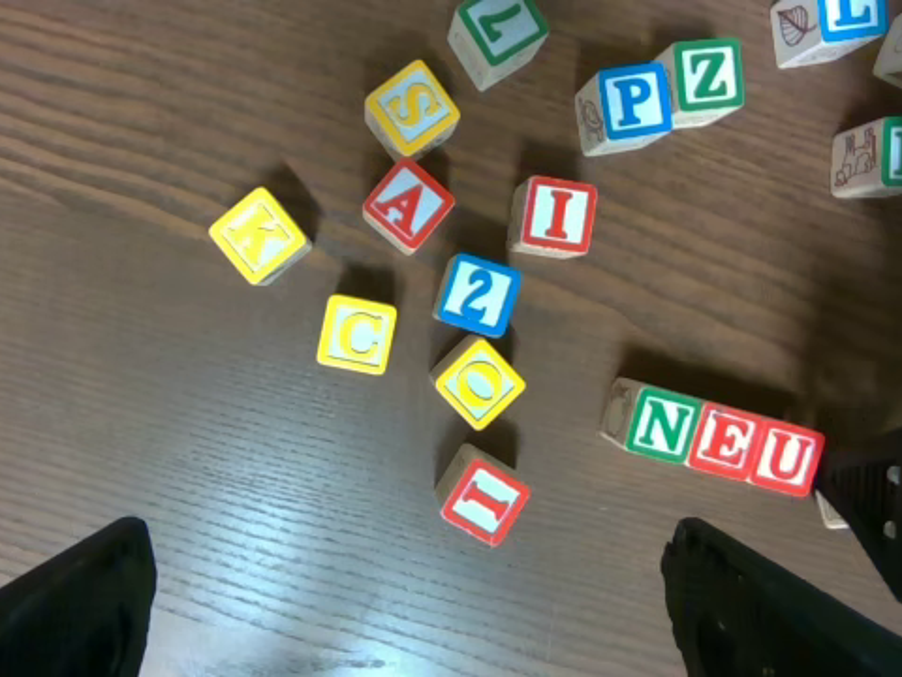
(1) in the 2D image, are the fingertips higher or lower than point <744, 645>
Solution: higher
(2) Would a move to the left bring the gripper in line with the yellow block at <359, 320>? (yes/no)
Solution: yes
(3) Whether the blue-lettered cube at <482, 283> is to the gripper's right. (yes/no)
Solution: yes
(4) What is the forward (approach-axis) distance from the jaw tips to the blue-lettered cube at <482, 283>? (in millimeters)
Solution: approx. 173 mm
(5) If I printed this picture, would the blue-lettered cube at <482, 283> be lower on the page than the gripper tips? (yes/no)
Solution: no
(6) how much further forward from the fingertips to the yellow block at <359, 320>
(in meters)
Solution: approx. 0.164 m
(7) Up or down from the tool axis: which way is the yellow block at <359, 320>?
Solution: down
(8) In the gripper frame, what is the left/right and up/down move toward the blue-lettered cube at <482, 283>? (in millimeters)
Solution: 33 mm to the right and 21 mm down
